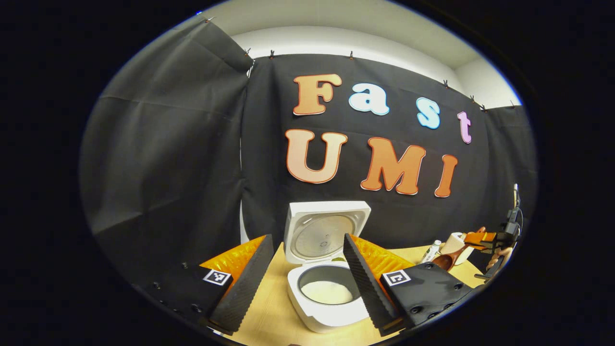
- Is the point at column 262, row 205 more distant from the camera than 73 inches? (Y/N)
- N
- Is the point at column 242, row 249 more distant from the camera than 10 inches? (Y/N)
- N
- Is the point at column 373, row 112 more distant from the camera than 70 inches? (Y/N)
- N
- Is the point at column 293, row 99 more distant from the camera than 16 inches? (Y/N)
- Y
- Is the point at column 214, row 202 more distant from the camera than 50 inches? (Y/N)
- N
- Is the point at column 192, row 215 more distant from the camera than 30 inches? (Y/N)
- N
